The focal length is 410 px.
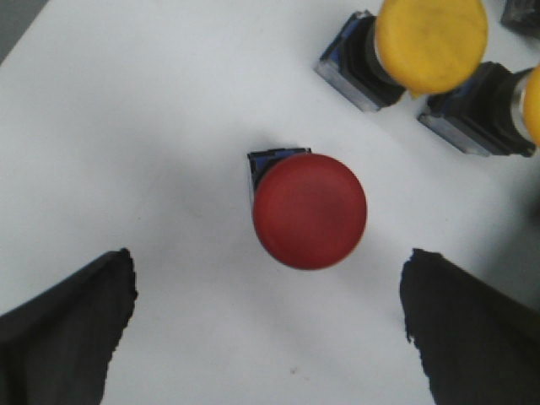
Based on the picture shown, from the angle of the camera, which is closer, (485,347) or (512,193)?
(485,347)

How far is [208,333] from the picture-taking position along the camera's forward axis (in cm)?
21.0

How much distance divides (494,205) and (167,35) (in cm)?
19.0

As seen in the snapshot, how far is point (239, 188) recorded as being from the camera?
0.205 m

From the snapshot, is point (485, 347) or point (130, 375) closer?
point (485, 347)

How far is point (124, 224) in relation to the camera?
19.9cm

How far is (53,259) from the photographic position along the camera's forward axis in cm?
19.6

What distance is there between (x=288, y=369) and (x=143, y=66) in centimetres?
16.8

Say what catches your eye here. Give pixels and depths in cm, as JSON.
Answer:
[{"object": "round red mushroom-head button", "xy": [309, 210], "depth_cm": 13.4}, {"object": "white tabletop", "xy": [126, 126], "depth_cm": 19.5}]

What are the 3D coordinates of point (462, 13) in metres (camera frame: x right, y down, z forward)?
(0.062, -0.055, 0.134)

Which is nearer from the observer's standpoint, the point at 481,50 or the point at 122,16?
the point at 481,50

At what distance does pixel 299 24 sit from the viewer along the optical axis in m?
0.201

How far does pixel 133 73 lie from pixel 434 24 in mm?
131

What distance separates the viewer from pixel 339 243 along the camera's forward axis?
0.447 feet

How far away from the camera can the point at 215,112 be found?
20.0 cm

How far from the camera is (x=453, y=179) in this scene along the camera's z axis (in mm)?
220

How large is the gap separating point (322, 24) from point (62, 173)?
14.2 centimetres

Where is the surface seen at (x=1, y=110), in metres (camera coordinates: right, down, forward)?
(-0.121, -0.033, 0.187)
